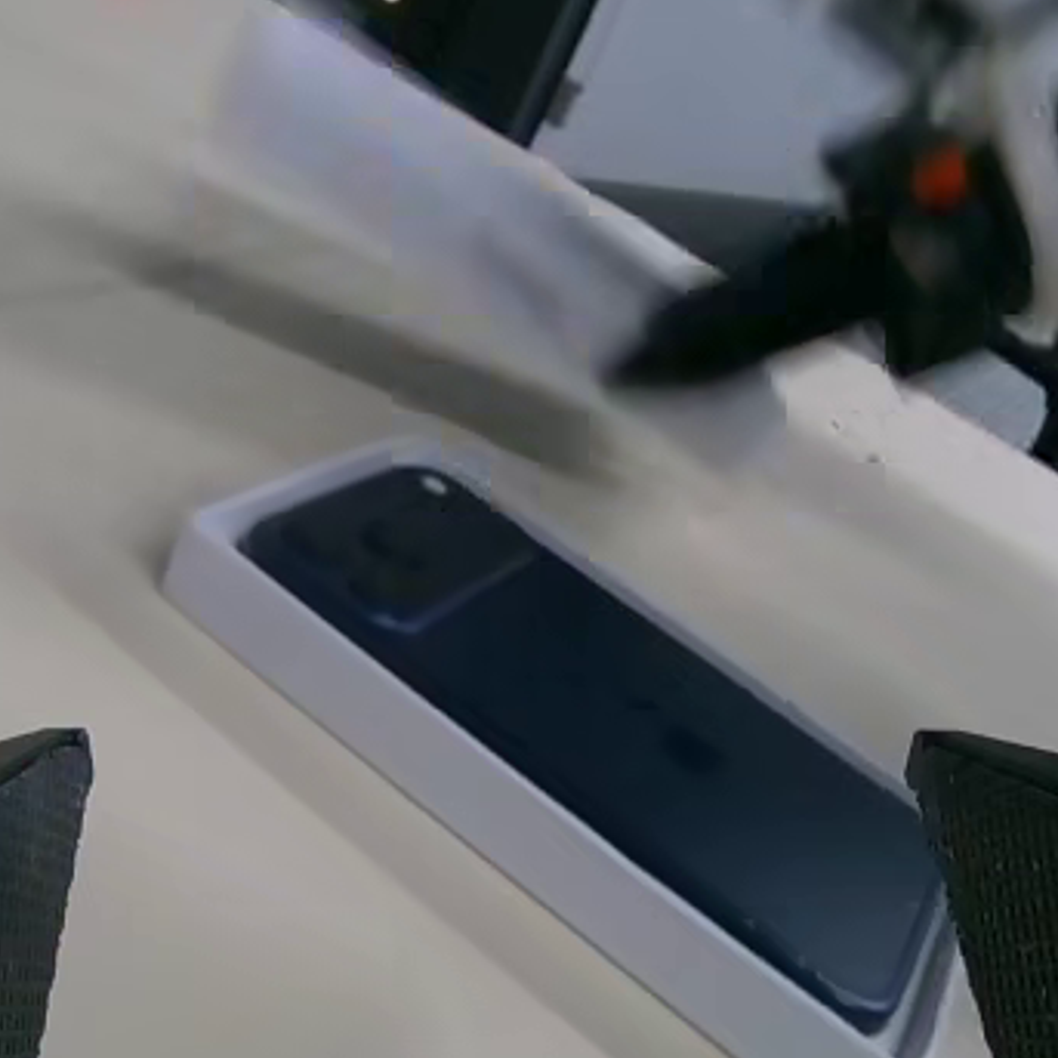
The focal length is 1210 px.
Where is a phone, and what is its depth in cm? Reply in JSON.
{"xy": [695, 781], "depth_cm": 23.7}
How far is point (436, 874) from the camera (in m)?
0.222
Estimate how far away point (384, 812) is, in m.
0.230
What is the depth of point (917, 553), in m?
0.470
